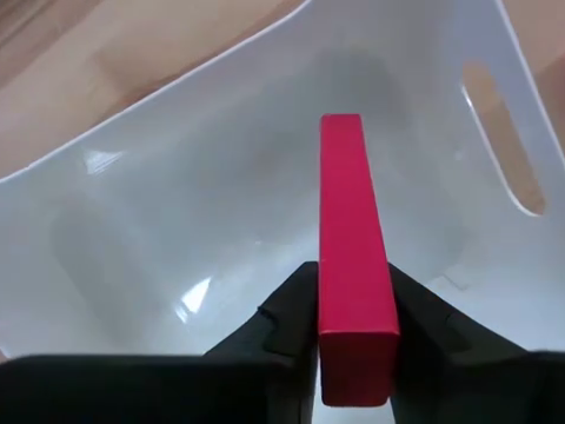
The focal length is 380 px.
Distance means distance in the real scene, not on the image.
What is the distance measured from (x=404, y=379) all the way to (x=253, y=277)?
117mm

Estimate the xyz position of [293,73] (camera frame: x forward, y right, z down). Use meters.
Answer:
(0.175, 0.005, -0.063)

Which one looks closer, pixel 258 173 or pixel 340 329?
pixel 340 329

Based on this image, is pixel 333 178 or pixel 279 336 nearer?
pixel 279 336

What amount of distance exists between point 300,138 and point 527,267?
136 millimetres

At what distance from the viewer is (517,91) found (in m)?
0.174

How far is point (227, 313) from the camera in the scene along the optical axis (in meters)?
0.193

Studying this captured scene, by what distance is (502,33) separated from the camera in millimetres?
170

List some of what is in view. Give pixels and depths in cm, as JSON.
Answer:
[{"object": "white bin", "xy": [230, 201], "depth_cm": 18.6}, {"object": "red block", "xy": [350, 236], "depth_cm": 9.4}]

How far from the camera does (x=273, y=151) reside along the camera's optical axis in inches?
7.14

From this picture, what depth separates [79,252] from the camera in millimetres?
192

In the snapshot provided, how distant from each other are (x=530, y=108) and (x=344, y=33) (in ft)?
0.320

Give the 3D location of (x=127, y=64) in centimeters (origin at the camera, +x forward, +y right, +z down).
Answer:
(17.7, -6.9, -6.6)

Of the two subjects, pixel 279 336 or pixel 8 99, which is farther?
pixel 8 99

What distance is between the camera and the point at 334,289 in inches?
3.16

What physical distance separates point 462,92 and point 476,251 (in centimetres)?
8.0

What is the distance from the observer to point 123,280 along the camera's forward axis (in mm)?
193

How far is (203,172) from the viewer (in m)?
0.184
